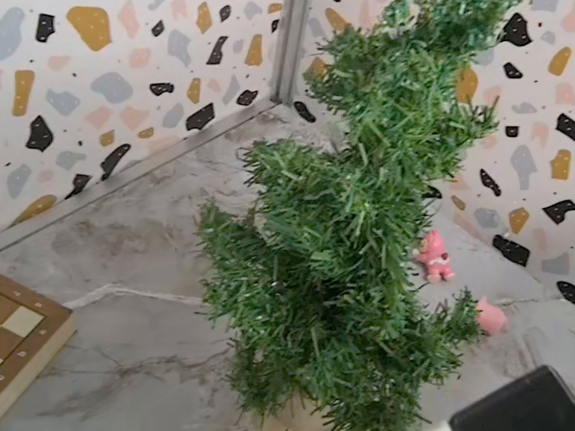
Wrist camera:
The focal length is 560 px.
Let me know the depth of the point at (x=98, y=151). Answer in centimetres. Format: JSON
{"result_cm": 73}
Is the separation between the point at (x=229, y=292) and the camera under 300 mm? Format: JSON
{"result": false}
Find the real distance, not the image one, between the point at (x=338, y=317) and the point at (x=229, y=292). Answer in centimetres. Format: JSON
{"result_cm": 7}
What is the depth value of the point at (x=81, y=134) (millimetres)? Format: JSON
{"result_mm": 698}
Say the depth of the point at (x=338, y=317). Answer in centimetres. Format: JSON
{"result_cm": 37}
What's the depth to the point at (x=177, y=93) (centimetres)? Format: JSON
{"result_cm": 79}
